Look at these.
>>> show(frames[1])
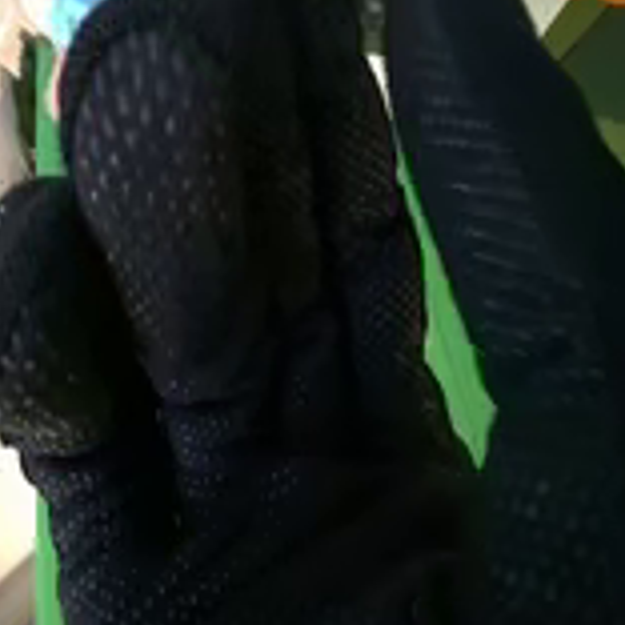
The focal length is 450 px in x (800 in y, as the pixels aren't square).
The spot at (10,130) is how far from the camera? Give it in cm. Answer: 230.0
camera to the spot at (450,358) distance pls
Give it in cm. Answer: 68.6
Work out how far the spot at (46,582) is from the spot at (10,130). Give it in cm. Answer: 199.2
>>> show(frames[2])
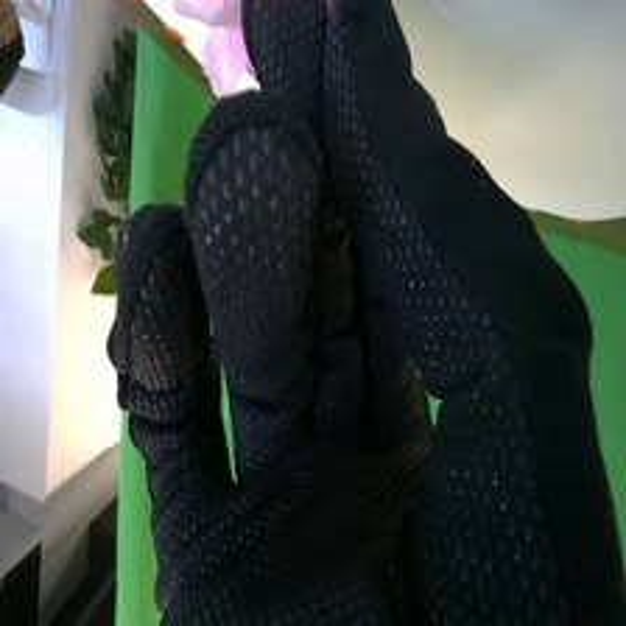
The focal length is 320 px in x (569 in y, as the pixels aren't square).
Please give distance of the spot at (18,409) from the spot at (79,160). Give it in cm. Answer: 106.2
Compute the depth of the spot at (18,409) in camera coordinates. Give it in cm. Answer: 216.1
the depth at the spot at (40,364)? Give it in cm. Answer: 212.6
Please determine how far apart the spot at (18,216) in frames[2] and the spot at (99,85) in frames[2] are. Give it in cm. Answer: 69.8
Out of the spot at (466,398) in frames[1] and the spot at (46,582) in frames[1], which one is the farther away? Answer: spot at (46,582) in frames[1]
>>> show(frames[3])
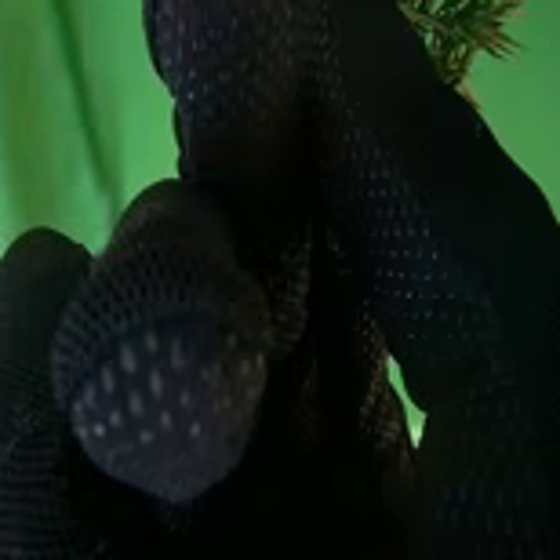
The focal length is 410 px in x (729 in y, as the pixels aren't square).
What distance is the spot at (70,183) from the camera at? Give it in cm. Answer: 82.5
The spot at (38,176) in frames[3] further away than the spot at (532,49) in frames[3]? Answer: Yep
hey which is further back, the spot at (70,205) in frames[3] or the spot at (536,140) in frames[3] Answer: spot at (70,205) in frames[3]
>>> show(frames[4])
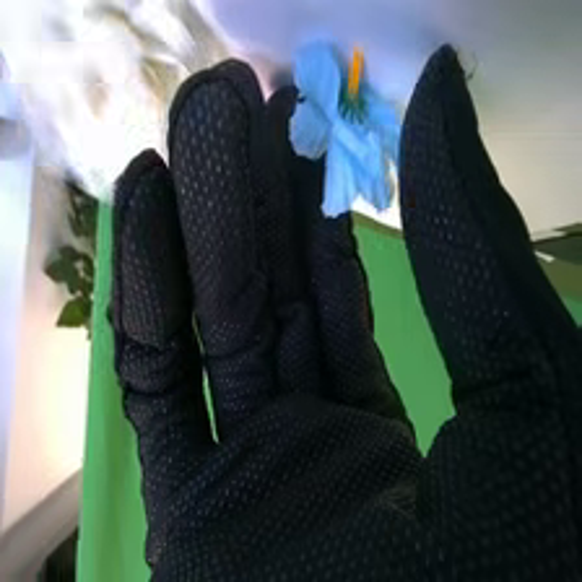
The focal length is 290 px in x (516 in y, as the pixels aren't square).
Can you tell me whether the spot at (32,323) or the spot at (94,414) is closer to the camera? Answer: spot at (94,414)
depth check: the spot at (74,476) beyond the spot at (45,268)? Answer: Yep
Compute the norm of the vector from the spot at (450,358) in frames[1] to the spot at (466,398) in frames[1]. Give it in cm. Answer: 4.1
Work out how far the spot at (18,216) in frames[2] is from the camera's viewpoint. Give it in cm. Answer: 203.1
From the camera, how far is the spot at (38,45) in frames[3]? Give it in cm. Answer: 77.3
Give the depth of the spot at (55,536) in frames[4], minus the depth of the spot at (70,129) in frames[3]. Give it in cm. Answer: 173.6
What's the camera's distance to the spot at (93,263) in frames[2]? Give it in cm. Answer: 231.2
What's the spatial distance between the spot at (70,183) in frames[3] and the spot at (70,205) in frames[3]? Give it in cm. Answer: 2.5
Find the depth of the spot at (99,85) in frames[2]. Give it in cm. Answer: 213.0
